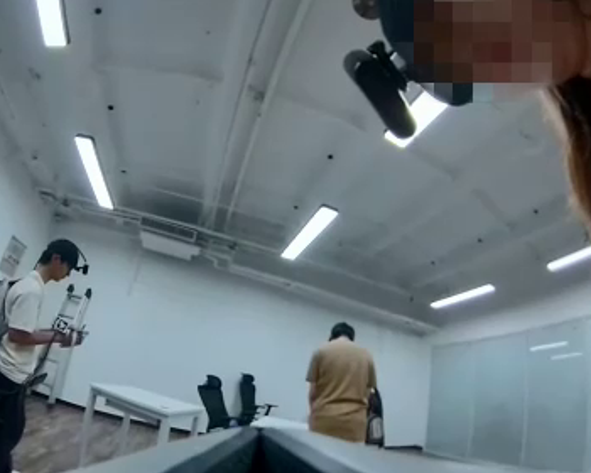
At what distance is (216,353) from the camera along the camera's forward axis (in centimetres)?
324.1

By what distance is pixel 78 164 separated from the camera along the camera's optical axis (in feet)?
8.916

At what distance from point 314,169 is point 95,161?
2.363 metres

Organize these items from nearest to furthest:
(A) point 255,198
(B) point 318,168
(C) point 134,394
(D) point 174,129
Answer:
(C) point 134,394 → (D) point 174,129 → (B) point 318,168 → (A) point 255,198

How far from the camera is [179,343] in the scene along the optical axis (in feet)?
10.138

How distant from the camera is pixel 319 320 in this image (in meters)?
4.222

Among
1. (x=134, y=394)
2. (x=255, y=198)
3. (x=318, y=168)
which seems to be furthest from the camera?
(x=255, y=198)

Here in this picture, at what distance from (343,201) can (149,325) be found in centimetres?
320.5

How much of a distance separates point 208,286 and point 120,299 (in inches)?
53.03

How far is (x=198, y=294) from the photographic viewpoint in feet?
11.651

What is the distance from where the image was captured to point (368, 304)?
171.83 inches

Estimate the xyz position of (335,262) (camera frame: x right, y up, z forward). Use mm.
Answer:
(706, -449, 4561)

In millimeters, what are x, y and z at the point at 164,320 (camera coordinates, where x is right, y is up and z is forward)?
(-1857, -1141, 3156)

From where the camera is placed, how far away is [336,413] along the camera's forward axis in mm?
1104

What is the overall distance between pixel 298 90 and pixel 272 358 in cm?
343.6

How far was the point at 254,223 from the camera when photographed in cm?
402.0

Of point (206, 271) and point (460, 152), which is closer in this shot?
point (460, 152)

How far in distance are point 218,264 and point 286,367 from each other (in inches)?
75.47

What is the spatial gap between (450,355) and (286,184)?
178.48 inches

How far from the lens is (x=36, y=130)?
6.618ft

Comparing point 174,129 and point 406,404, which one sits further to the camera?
point 406,404

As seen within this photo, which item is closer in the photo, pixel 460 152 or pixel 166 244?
pixel 460 152

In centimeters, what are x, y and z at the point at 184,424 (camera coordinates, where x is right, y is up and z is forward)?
(-152.9, -266.2, 272.8)
